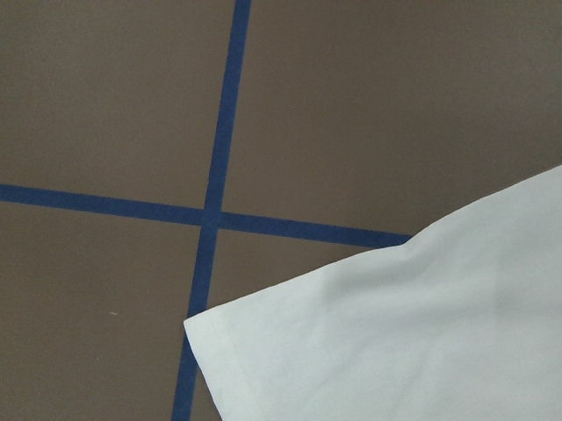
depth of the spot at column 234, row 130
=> 24.4 centimetres
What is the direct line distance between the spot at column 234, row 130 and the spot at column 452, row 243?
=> 14.3 centimetres
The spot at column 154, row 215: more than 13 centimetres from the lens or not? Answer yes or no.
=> yes
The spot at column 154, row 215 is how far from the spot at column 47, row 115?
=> 9.0 centimetres
